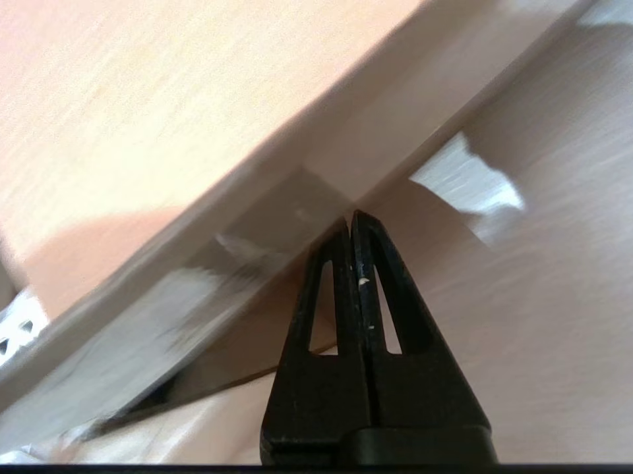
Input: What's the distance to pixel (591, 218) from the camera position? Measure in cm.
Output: roughly 13.4cm
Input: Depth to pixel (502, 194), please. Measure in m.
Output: roughly 0.149m
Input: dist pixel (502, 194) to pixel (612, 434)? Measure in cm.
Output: roughly 8.1cm
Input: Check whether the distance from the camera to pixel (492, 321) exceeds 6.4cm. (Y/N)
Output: Y
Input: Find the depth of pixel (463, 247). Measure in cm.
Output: roughly 15.4cm
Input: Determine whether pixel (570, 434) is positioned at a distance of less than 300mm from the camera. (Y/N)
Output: Y
